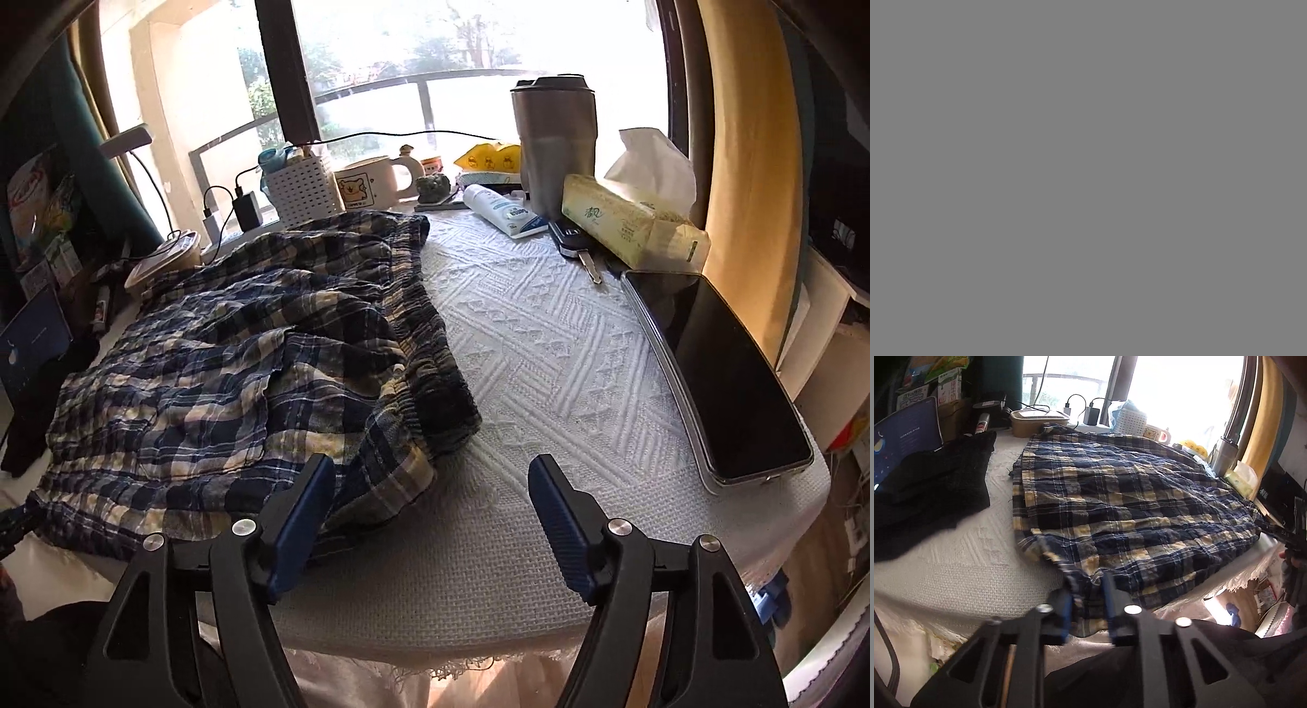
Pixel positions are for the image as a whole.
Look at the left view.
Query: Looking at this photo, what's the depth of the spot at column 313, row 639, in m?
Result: 0.095
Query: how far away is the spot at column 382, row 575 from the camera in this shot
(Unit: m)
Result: 0.114
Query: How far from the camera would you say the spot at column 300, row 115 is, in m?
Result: 0.434
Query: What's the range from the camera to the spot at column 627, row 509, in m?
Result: 0.112
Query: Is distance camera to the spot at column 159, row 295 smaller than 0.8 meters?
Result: Yes
